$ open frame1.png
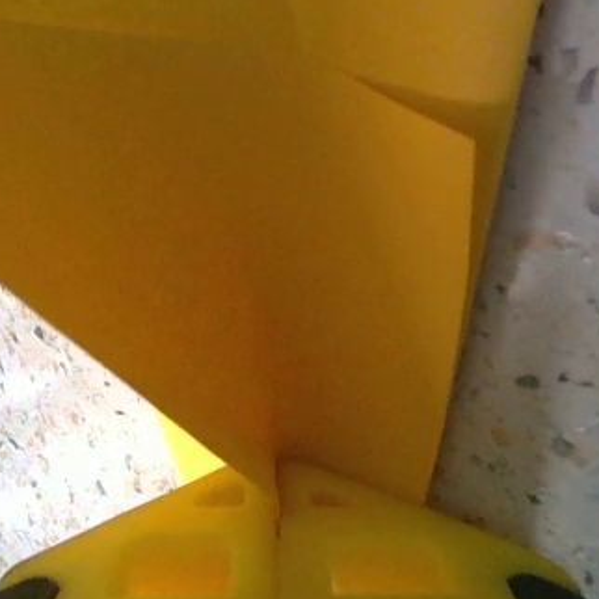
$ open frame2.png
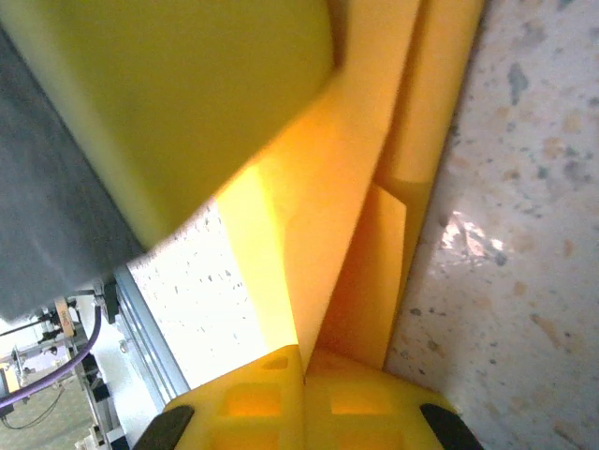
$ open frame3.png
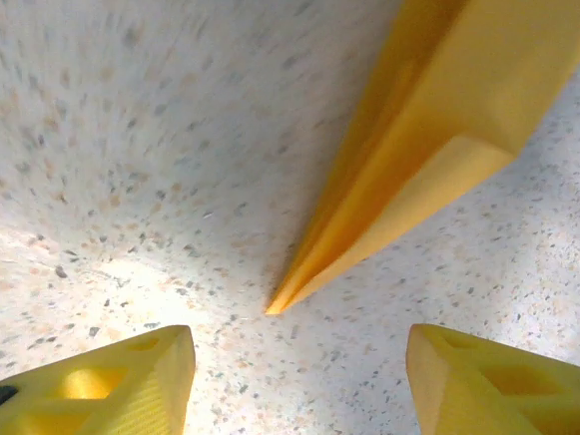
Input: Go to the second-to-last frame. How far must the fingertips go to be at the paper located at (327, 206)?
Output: around 4.5 centimeters
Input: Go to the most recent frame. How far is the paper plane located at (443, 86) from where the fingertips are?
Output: around 10.7 centimeters
